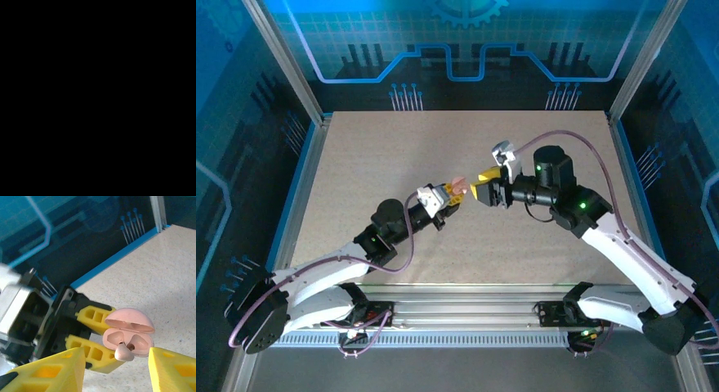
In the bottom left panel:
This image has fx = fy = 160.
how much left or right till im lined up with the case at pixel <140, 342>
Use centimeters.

2.3 cm right

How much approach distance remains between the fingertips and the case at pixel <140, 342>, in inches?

Around 1.8 in

